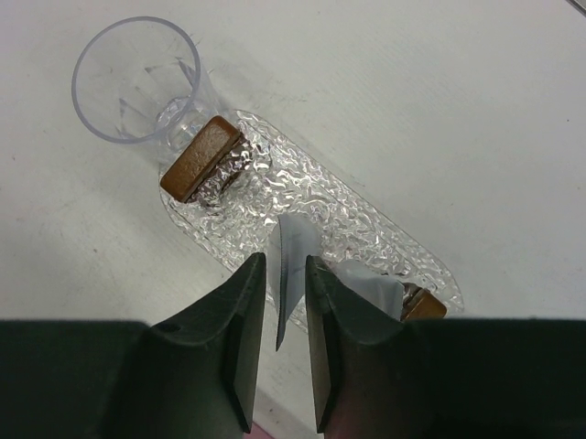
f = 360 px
Question: In terms of depth, which comes first from the camera: the point at x=360, y=67 or the point at x=325, y=347? Answer in JSON.
Answer: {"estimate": "point at x=325, y=347"}

Question: In terms of depth, which comes first from the camera: the point at x=406, y=381 or the point at x=48, y=179? Answer in JSON.
Answer: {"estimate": "point at x=406, y=381"}

Question: Judging from the image, how far is the point at x=16, y=42 from the point at x=406, y=381, in centimeters? A rough figure will do. Answer in JSON.
Answer: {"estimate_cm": 42}

Question: Please tell me the depth of the point at x=252, y=187 as seen from the camera. Answer in centimeters. A rough figure will do. Answer in JSON.
Answer: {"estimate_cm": 30}

Question: What depth does the camera see the point at x=70, y=279 at, in centimeters? A rough figure will do. Answer in JSON.
Answer: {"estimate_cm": 31}

Question: Could you work out the distance between the point at x=252, y=187 and the point at x=325, y=347, in centimeters? A rough figure will do. Answer in JSON.
Answer: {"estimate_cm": 23}

